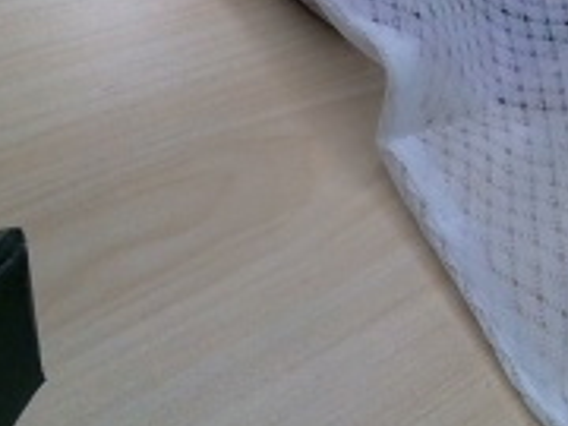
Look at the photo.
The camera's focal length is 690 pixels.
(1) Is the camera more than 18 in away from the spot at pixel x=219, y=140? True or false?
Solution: False.
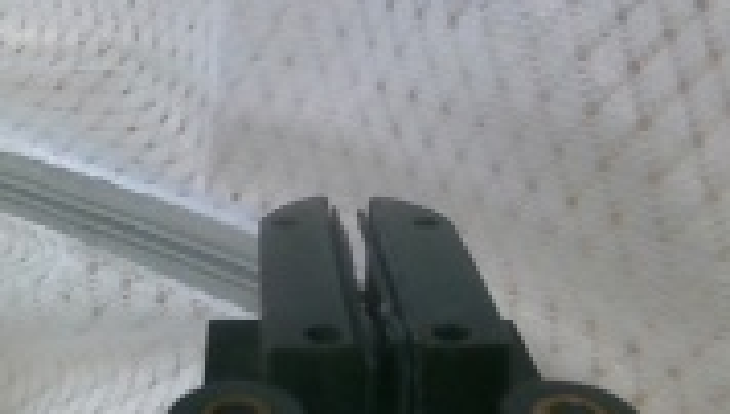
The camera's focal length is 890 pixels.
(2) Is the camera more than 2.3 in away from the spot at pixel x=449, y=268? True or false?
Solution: True.
